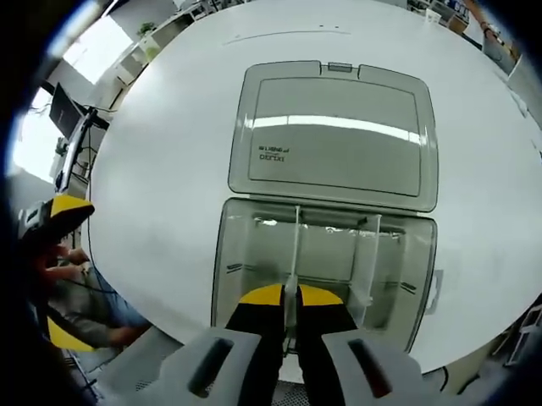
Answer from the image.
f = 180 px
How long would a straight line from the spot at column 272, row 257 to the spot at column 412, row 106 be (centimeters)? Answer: 18.2
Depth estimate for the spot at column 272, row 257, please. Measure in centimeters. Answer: 15.8
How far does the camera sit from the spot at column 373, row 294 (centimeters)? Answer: 13.4
